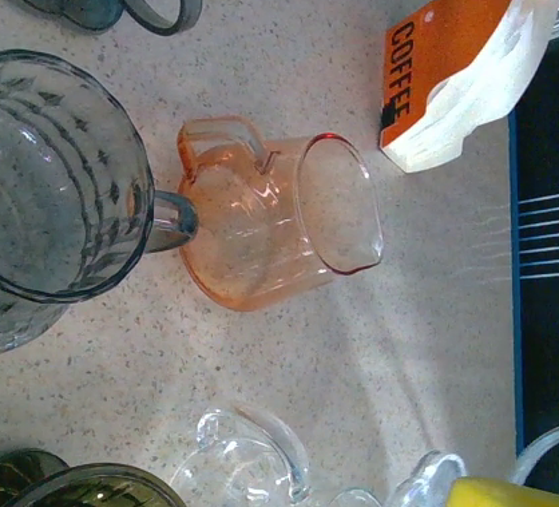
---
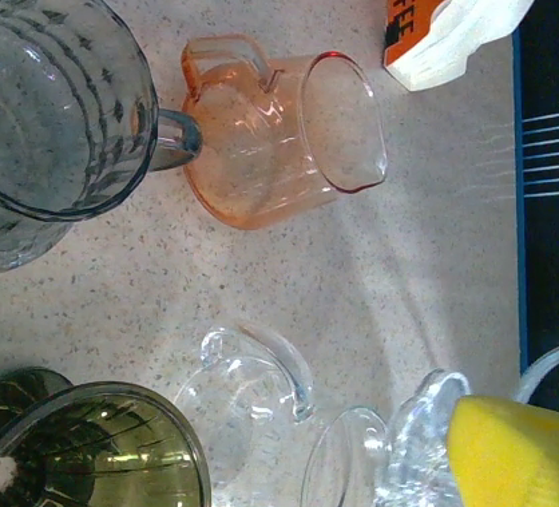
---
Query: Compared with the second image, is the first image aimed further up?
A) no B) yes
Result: B
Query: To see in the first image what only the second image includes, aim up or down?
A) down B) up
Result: A
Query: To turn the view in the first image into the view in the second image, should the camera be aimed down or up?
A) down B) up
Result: A
